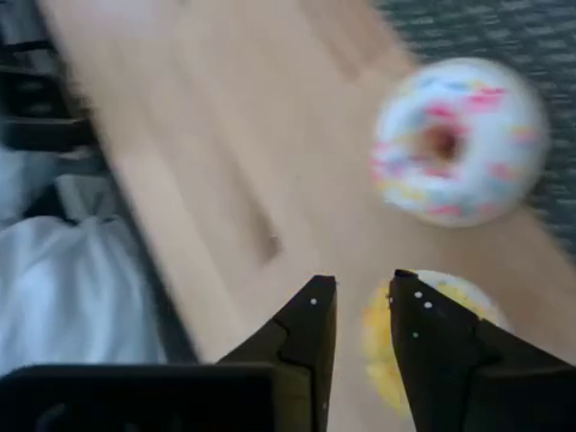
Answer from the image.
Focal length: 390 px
Want the white sprinkled donut seen at (462, 127) farther from the image centre? Push it from which side, left or right? Answer in JSON.
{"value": "left"}

To slide the white sprinkled donut seen at (462, 127) toward the centre of the photo, which side of it should I push, left or right? Answer in JSON.
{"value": "right"}

